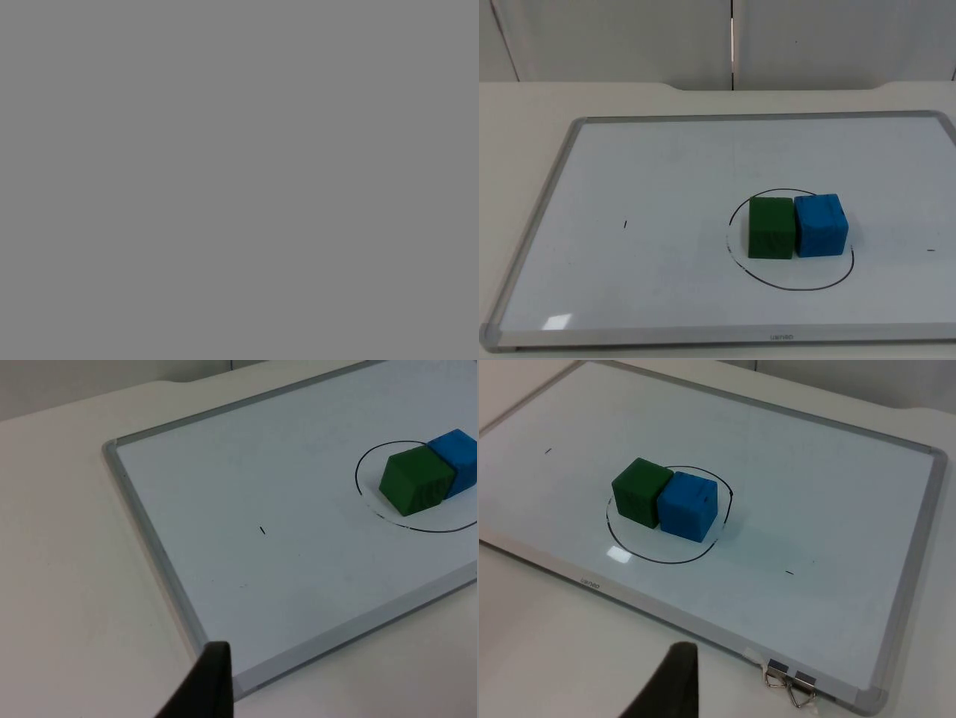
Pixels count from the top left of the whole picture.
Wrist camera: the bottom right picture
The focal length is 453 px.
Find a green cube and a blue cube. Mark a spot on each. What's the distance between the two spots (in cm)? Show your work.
Green cube: at (641, 490), depth ≈ 47.7 cm
Blue cube: at (688, 506), depth ≈ 46.1 cm
Difference in the image plane ≈ 5.3 cm
Depth difference = 47.7 - 46.1 = 1.6 cm
Distance = √(difference in the image plane² + depth difference²) = √(5.3² + 1.6²) = 5.5 cm
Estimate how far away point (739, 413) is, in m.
0.66
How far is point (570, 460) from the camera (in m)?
0.59
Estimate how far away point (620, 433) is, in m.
0.62
